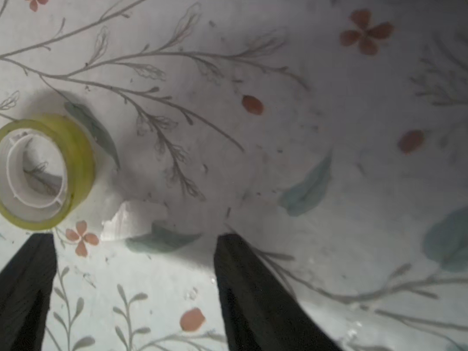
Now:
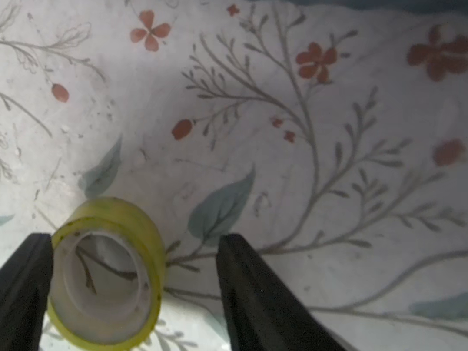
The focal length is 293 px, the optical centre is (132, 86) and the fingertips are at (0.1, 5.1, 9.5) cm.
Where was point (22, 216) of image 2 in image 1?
[211, 235]
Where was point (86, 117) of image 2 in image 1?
[286, 130]
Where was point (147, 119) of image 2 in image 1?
[364, 131]
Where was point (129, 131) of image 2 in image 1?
[341, 145]
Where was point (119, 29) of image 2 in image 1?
[325, 33]
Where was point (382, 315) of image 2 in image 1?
out of view
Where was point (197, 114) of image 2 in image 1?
[431, 123]
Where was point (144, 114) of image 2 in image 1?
[361, 125]
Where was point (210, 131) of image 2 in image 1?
[449, 143]
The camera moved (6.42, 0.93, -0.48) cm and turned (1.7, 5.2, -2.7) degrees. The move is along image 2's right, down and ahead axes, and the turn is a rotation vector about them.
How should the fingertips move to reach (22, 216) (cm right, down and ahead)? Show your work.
Same point in image 1: (211, 235)
Lens distortion: small
Without the rotation = (211, 235) rotated by (-1.7, -5.2, 2.7) degrees = (177, 246)
Parallax in x = 177 − 22 = 155 px
Pixels from centre = 177 − 132 = 45 px
Depth = (focal length × move right − pixels from centre × move ahead) / parallax = (293 × 6.42 − 45 × (-0.48)) / 155 = (1881.06 − (-21.6)) / 155 = 1902.66 / 155 = 12.3 cm
Right of the camera ≈ -4.7 cm
Down from the camera ≈ 5.1 cm
From the fingertips = (right, down, depth) − fingertips = (-4.7, 5.1, 12.3) − (0.1, 5.1, 9.5) = (-4.8, 0.0, 2.8) cm
Is that point where the fingertips would close? no
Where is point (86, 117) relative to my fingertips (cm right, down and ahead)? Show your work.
Same point in image 1: (286, 130)
Lens distortion: small
Without the rotation = (286, 130) rotated by (-1.7, -5.2, 2.7) degrees = (252, 143)
Parallax in x = 252 − 86 = 166 px
Pixels from centre = 252 − 132 = 120 px
Depth = (focal length × move right − pixels from centre × move ahead) / parallax = (293 × 6.42 − 120 × (-0.48)) / 166 = (1881.06 − (-57.6)) / 166 = 1938.66 / 166 = 11.7 cm
Right of the camera ≈ -1.9 cm
Down from the camera ≈ 1.1 cm
From the fingertips = (right, down, depth) − fingertips = (-1.9, 1.1, 11.7) − (0.1, 5.1, 9.5) = (-2.0, -4.0, 2.2) cm
Is that point where the fingertips would close? no
